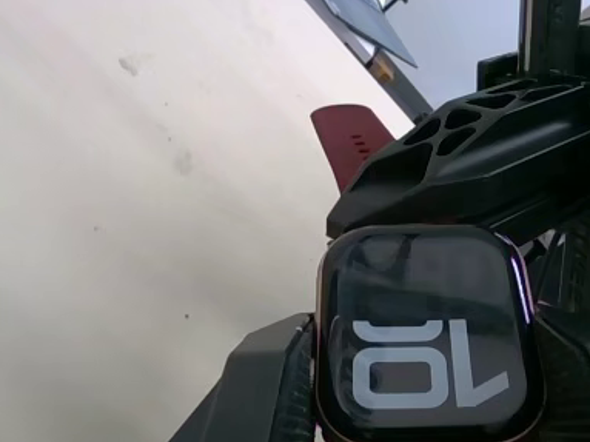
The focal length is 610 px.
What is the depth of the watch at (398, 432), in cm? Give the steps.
Real size ≈ 2.9 cm
Edge pixels: (324, 432), (533, 432)
Size in pixels = 533 - 324 = 209 px
Depth = focal length * real size / size in pixels = 610 * 2.9 / 209 = 8.5 cm
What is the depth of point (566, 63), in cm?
13.9
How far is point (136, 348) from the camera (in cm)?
19.1
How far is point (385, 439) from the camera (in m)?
0.083
